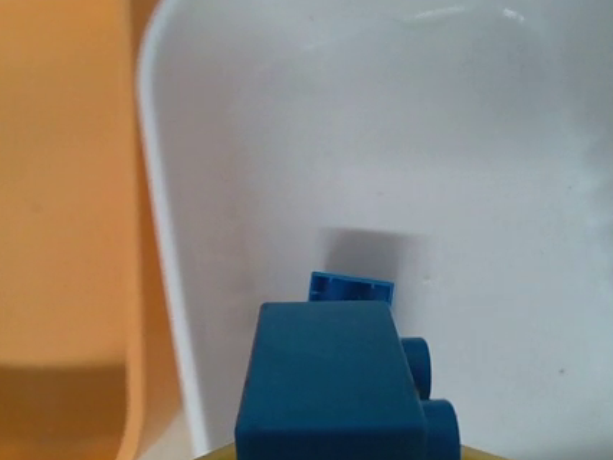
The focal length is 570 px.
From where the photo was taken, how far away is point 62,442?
0.823ft

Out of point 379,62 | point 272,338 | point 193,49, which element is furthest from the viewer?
point 379,62

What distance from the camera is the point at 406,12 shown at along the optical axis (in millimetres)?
228

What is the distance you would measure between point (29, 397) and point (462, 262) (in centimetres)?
20.2

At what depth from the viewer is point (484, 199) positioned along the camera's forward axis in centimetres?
22.6

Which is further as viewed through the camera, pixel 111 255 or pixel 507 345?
pixel 111 255

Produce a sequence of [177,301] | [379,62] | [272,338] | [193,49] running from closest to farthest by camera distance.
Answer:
[272,338] → [177,301] → [193,49] → [379,62]

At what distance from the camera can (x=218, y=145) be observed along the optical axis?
9.31 inches

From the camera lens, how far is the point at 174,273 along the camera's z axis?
0.595 ft

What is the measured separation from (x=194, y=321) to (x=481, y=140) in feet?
0.437

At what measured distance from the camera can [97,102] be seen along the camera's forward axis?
0.867 feet

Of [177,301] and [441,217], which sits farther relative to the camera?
[441,217]

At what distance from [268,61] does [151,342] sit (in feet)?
0.411

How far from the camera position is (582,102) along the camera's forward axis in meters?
0.214

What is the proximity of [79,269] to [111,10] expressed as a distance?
11.9cm

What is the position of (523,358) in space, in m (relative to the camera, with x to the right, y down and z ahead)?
(0.086, 0.051, 0.218)

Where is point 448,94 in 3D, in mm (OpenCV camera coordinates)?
(58, -56, 232)

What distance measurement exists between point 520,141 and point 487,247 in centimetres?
4.5

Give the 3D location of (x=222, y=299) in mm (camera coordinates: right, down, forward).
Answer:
(-31, 26, 214)

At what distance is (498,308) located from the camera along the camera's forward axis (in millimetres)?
221

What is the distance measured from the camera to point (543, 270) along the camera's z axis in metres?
0.219

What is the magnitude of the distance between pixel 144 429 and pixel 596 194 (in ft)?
0.604

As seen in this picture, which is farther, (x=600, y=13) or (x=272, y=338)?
(x=600, y=13)
